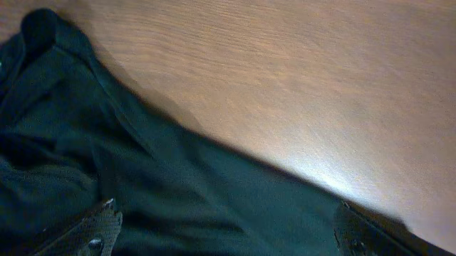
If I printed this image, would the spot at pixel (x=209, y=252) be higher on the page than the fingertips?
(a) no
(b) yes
a
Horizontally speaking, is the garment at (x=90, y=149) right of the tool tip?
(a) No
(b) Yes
a
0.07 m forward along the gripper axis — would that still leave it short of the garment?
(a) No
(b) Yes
b
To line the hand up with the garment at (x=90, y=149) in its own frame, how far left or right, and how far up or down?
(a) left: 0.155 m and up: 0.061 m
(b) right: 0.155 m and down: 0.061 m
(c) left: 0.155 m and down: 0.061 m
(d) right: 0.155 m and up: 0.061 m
c
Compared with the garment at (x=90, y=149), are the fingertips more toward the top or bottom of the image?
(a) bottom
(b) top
a
